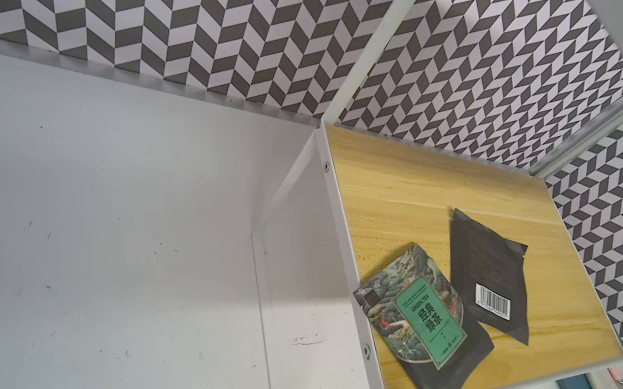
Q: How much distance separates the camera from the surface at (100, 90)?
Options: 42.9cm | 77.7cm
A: 42.9cm
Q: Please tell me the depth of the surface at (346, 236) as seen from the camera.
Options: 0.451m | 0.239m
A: 0.239m
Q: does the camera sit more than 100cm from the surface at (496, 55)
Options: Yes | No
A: No
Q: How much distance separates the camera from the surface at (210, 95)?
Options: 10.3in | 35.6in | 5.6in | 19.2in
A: 19.2in
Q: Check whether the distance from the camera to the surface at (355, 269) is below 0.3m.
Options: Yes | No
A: Yes
